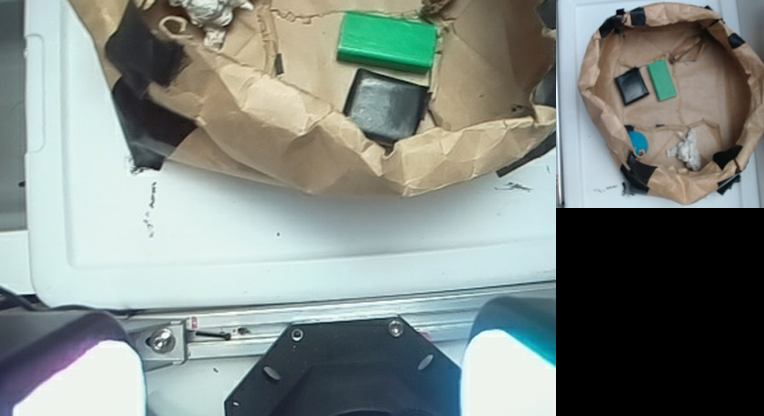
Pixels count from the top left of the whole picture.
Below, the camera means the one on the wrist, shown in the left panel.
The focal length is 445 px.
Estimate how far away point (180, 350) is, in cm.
27.3
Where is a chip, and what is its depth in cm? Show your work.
Location: (388, 41)
Edge pixels: (340, 35), (435, 50)
Size in the image = sqrt((435 - 340)^2 + (50 - 35)^2) = 96 px
Actual size ≈ 6.2 cm
Distance from the camera = focal length * actual size / size in the image = 445 * 6.2 / 96 = 28.7 cm
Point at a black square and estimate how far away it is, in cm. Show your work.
Location: (386, 104)
Edge pixels: (347, 98), (419, 122)
Size in the image = sqrt((419 - 347)^2 + (122 - 98)^2) = 76 px
Actual size ≈ 4.8 cm
Distance from the camera = focal length * actual size / size in the image = 445 * 4.8 / 76 = 28.1 cm
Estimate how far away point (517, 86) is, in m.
0.288
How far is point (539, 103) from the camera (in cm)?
18.4
